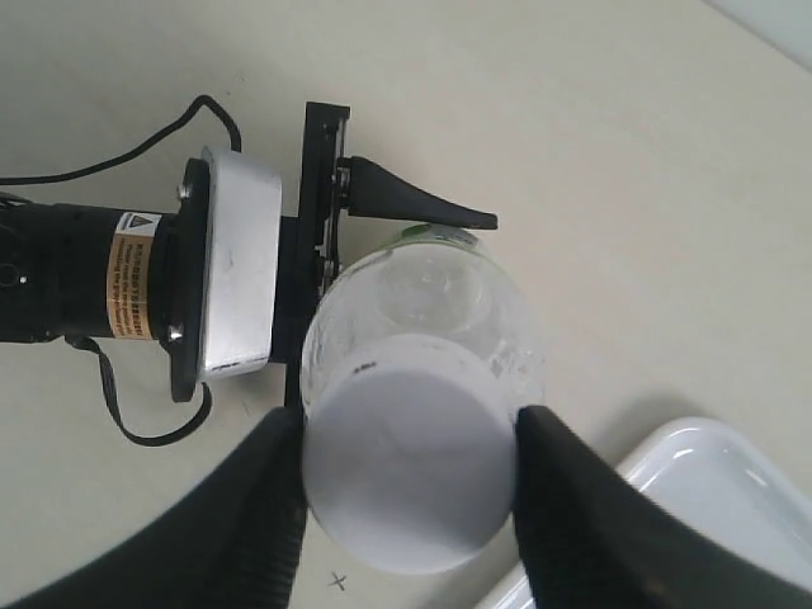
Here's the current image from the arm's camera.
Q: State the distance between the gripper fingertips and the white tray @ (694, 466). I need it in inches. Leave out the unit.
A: 9.5
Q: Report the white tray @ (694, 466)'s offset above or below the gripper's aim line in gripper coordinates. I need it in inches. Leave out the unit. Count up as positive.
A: -4.7
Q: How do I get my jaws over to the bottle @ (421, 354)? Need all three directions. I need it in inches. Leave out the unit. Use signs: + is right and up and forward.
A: [0.1, 1.0, -0.2]
